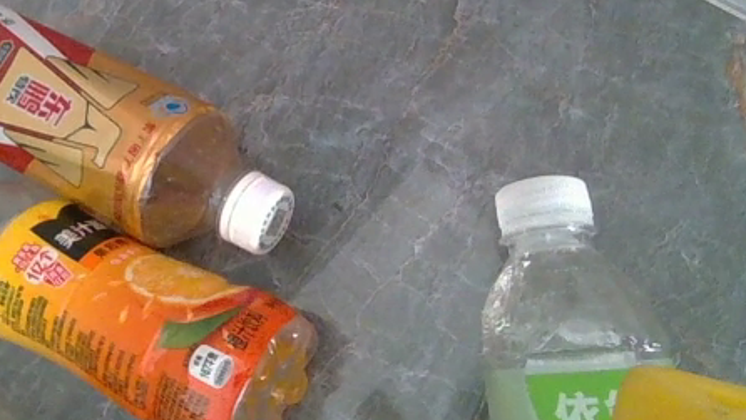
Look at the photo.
Which way should I slide the crop box to centre the orange bottle near 139,330, left or right? Left
Reading the photo row by row from the top, which of the red-gold bottle near 72,129 or the orange bottle near 139,330 would you reach first? The red-gold bottle
If you removed whichever of the green-label bottle near 566,373 or the orange bottle near 139,330 is further right in the image, which would remain? The orange bottle
If you read the image row by row starting at the bottom edge, which of the green-label bottle near 566,373 or the red-gold bottle near 72,129 comes up first? The green-label bottle
For a person standing opposite the camera and facing it, which side of the green-label bottle near 566,373 is the red-gold bottle near 72,129 on from their point of view, right or left? Right
